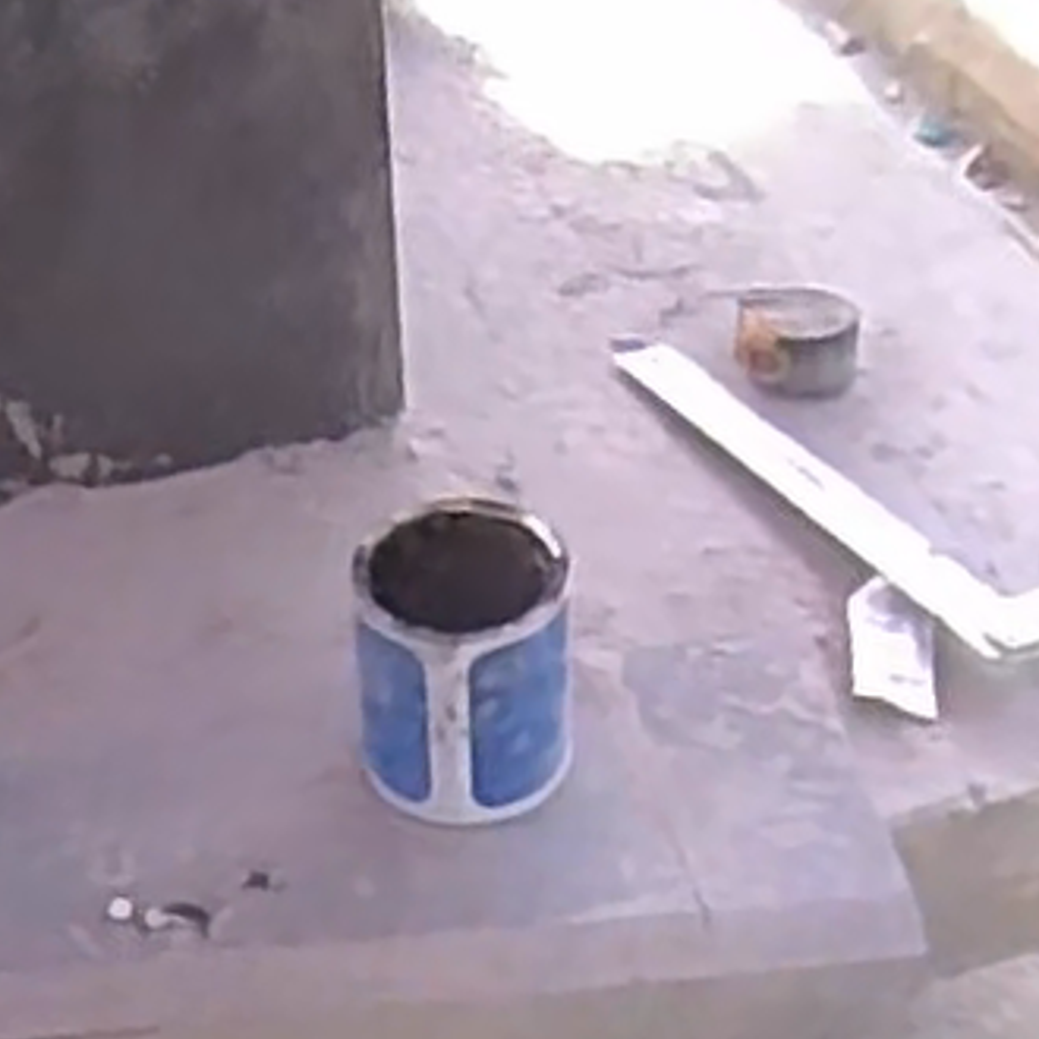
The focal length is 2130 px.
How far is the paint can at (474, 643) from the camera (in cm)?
101.4
